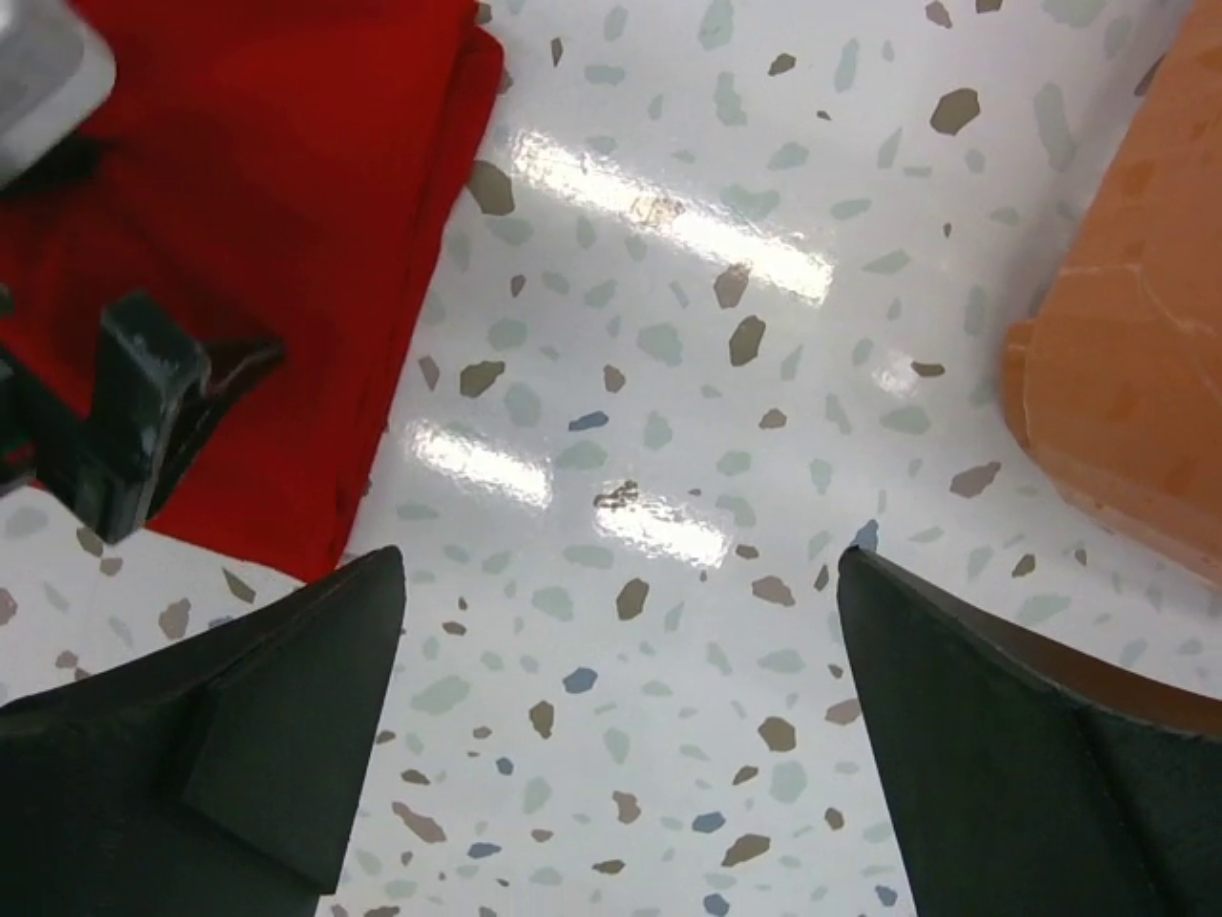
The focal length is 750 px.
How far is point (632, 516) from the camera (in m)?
0.315
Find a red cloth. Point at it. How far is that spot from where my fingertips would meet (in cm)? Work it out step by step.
Where the fingertips would meet: at (619, 560), depth ≈ 14.9 cm
Red cloth: at (287, 170), depth ≈ 26.4 cm
Ahead = object depth - fingertip depth = 26.4 - 14.9 = 11.5 cm
Right of the fingertips ≈ -11.9 cm
Down from the fingertips ≈ -12.4 cm
Total distance = √(ahead² + right² + down²) = √(11.5² + (-11.9)² + (-12.4)²) = 20.7 cm
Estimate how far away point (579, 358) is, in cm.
29.5
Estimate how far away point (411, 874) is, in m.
0.362
